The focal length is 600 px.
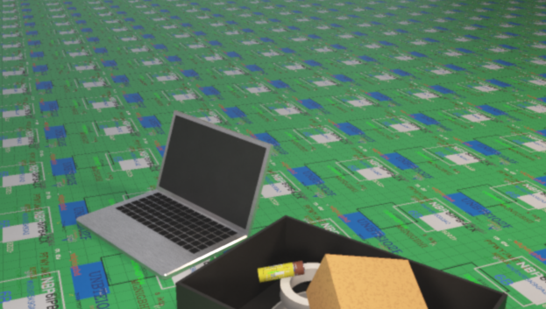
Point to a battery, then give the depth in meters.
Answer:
(281,271), 0.912 meters

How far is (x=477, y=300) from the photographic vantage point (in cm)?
84.6

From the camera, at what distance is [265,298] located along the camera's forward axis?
1.003m

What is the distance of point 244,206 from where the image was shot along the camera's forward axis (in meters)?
1.192

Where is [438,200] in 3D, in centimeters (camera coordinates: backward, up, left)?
(-136.2, -10.6, -37.7)

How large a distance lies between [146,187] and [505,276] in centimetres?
80.2

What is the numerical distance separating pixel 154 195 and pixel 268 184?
0.270m

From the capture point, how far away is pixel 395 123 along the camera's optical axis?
1.865 metres

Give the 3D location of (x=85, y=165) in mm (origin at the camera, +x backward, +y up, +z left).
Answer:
(-1535, -27, 475)

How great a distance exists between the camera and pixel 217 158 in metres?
1.253

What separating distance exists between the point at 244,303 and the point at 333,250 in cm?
17.0

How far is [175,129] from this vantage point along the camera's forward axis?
134.7 centimetres

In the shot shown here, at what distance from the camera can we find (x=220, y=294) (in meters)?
0.924

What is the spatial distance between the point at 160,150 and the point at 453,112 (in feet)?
3.199

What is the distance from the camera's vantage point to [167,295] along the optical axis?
101.5 cm

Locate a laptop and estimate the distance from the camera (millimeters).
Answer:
[189, 200], 1299 millimeters
